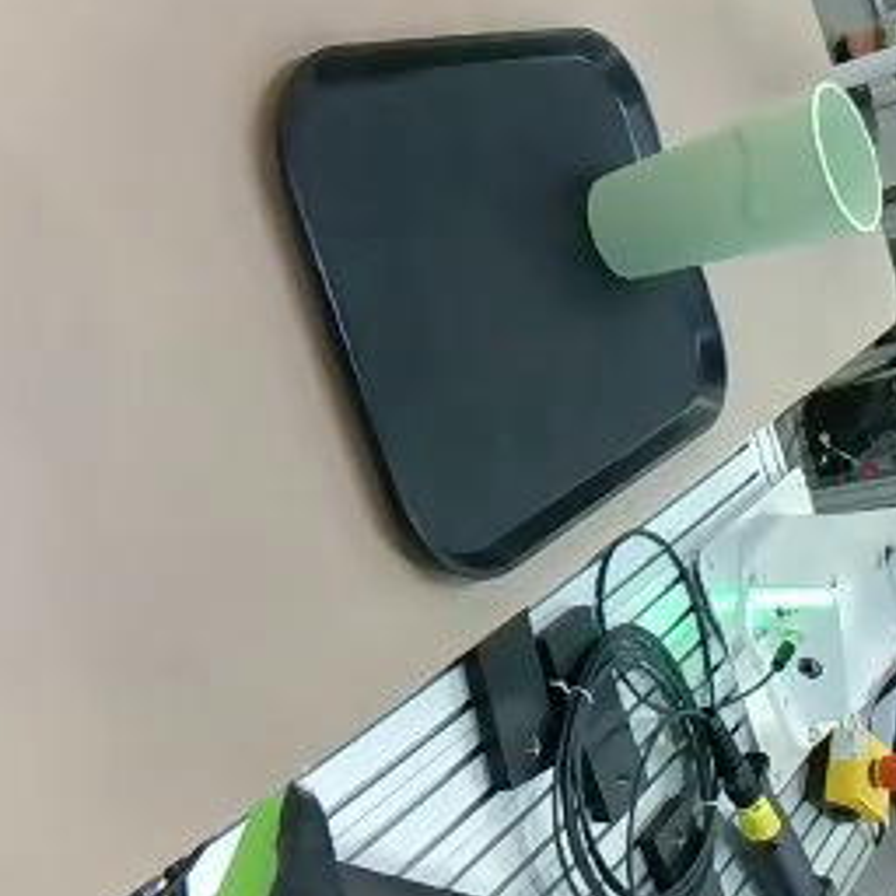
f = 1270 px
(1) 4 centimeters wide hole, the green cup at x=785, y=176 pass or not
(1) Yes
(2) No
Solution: 2
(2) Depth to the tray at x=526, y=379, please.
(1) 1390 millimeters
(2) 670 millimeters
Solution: 2
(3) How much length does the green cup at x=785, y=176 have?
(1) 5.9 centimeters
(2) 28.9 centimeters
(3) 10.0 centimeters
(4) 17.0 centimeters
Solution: 4
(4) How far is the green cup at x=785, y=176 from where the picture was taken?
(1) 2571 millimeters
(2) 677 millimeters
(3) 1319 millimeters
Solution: 2
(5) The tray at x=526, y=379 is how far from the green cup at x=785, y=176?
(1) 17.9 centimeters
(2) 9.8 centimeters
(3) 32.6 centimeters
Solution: 1
